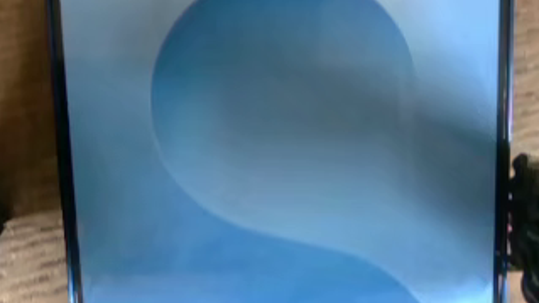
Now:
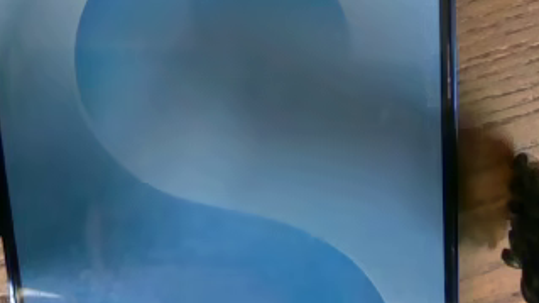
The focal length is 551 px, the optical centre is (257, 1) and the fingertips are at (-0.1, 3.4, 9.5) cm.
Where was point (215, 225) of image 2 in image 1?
[263, 247]
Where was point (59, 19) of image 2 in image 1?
[139, 52]
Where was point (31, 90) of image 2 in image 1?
[104, 120]
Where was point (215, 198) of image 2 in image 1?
[273, 224]
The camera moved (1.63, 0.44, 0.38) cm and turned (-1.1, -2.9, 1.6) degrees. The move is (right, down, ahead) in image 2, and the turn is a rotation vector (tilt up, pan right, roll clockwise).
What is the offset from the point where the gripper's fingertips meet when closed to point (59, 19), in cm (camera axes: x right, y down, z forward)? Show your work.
Match in image 1: (139, 52)
Lens distortion: small
With the camera's turn undone = (139, 52) rotated by (1.1, 2.9, -1.6) degrees = (169, 44)
Shift in x = 169 - 59 = 110 px
Pixels from centre = 169 - 257 = -88 px
Depth = (focal length * move right - pixels from centre * move ahead) / shift = (551 * 1.63 - (-88) * 0.38) / 110 = (898.13 - (-33.44)) / 110 = 931.57 / 110 = 8.5 cm
Right of the camera = (x - centre x) * depth / focal length = (59 - 257) * 8.5 / 551 = -3.1 cm
Down from the camera = (y - centre y) * depth / focal length = (19 - 1) * 8.5 / 551 = 0.3 cm
From the fingertips = (right, down, depth) - fingertips = (-3.1, 0.3, 8.5) - (-0.1, 3.4, 9.5) = (-3.0, -3.1, -1.0) cm
Between the fingers? no
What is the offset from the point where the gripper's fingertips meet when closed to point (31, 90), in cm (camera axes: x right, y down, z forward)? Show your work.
Match in image 1: (104, 120)
Lens distortion: small
With the camera's turn undone = (104, 120) rotated by (1.1, 2.9, -1.6) degrees = (137, 111)
Shift in x = 137 - 31 = 106 px
Pixels from centre = 137 - 257 = -120 px
Depth = (focal length * move right - pixels from centre * move ahead) / shift = (551 * 1.63 - (-120) * 0.38) / 106 = (898.13 - (-45.6)) / 106 = 943.73 / 106 = 8.9 cm
Right of the camera = (x - centre x) * depth / focal length = (31 - 257) * 8.9 / 551 = -3.7 cm
Down from the camera = (y - centre y) * depth / focal length = (90 - 1) * 8.9 / 551 = 1.4 cm
From the fingertips = (right, down, depth) - fingertips = (-3.7, 1.4, 8.9) - (-0.1, 3.4, 9.5) = (-3.6, -2.0, -0.6) cm
Between the fingers? no
